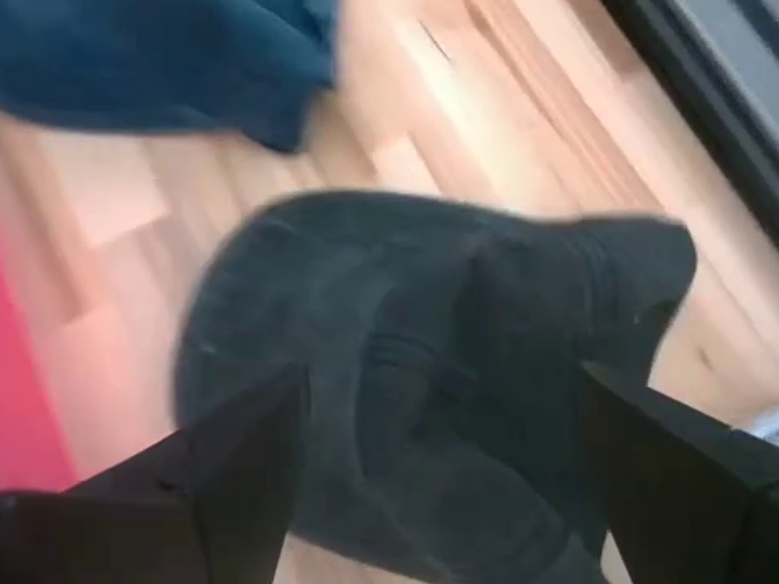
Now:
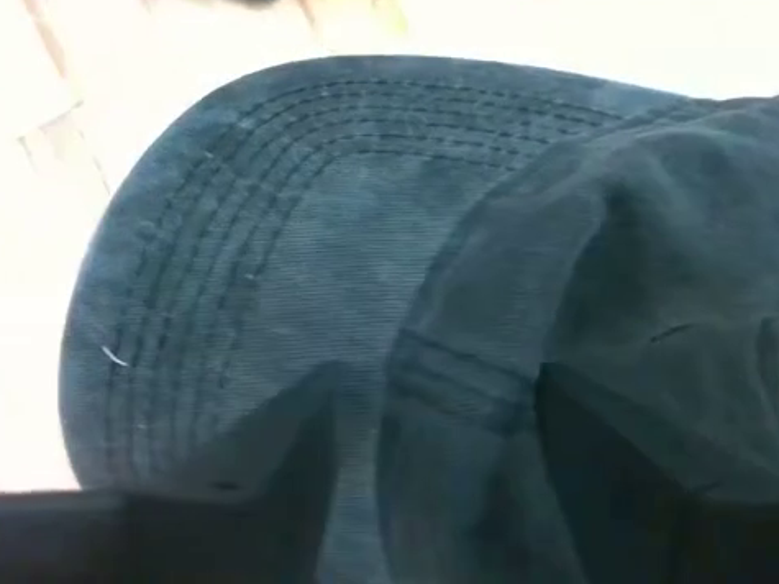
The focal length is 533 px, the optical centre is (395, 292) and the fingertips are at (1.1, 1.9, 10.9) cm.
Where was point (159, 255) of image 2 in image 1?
[237, 293]
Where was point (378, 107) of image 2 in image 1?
[363, 218]
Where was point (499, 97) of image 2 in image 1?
[423, 215]
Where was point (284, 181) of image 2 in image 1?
[313, 259]
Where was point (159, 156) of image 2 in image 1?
[239, 244]
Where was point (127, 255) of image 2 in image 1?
[219, 293]
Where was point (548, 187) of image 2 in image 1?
[444, 260]
